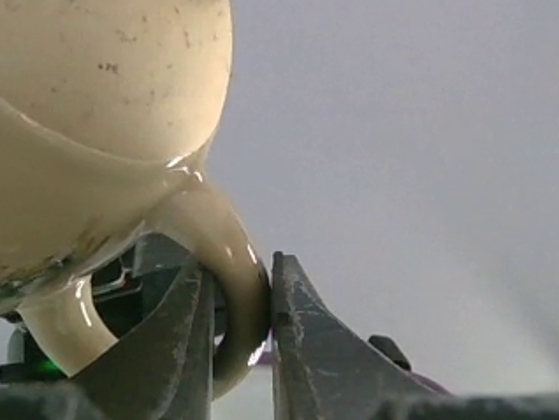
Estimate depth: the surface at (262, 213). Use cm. 75
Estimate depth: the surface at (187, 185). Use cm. 13
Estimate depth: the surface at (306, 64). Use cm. 69
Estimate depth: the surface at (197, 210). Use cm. 13
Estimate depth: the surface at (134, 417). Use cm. 7
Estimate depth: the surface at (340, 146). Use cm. 75
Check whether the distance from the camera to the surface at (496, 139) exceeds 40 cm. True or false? true
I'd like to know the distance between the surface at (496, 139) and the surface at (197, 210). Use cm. 74
